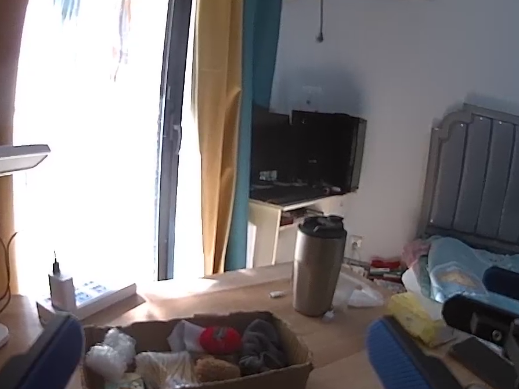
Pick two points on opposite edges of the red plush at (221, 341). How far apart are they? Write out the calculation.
Actual span ≈ 5.3 cm
Opposite edges: (199, 341), (241, 341)
Span in the image = 241 − 199 = 42 px
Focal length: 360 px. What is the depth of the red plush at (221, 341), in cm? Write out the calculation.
Distance = focal length × actual span / span in the image = 360 × 5.3 / 42 = 45.4 cm
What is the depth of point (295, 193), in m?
1.770
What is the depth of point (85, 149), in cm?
133.3
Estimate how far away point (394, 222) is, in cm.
218.0
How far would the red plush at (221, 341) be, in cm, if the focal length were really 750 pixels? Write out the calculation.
Distance = focal length × actual span / span in the image = 750 × 5.3 / 42 = 94.6 cm
